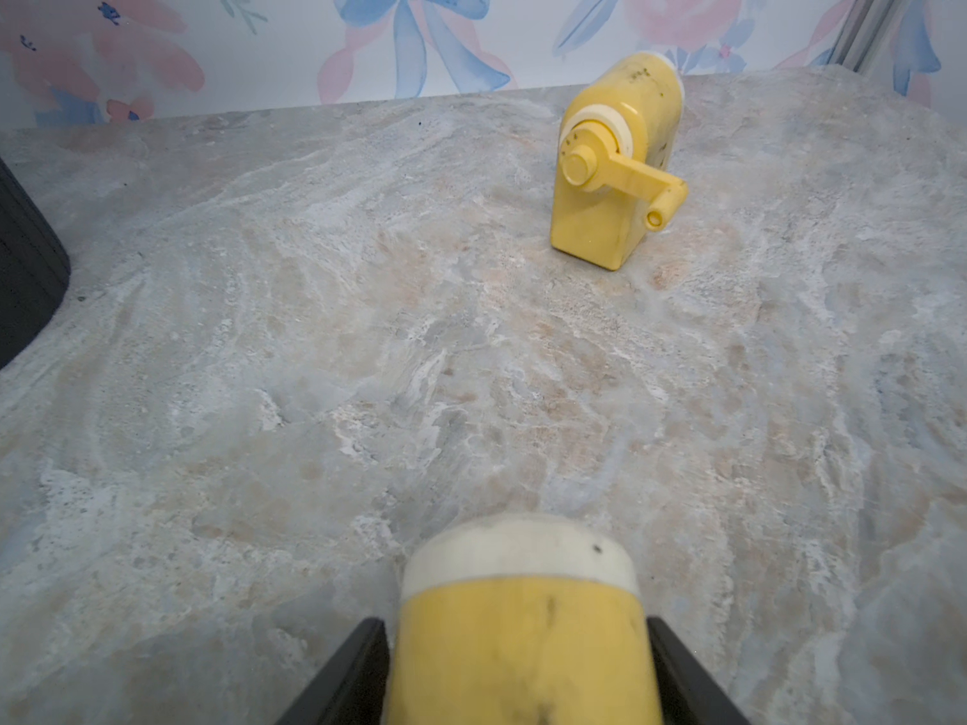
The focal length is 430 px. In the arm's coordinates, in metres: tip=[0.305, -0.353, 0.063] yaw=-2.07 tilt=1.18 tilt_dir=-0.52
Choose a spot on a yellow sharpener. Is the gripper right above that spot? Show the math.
Yellow sharpener: pixel (618, 198)
Spot straight below the gripper: (514, 633)
Error right in the image: about 0.053 m
Error up in the image: about 0.189 m
Image right, in the arm's axes = (cos(yaw), sin(yaw)) = (cos(-2.07), sin(-2.07)) = (-0.479, -0.878)
Image up, in the arm's axes = (-sin(yaw), cos(yaw)) = (0.878, -0.479)
Move = error right * image right + error up * image up = 0.053 * (-0.479, -0.878) + 0.189 * (0.878, -0.479) = (0.141, -0.137) m
Target = tip + move = (0.305, -0.353) + (0.141, -0.137) = (0.446, -0.490) m
Length of the move = sqrt(0.141^2 + (-0.137)^2) = 0.197 m
Lined up (within 0.02 m)? 0.197 >= 0.02, so no
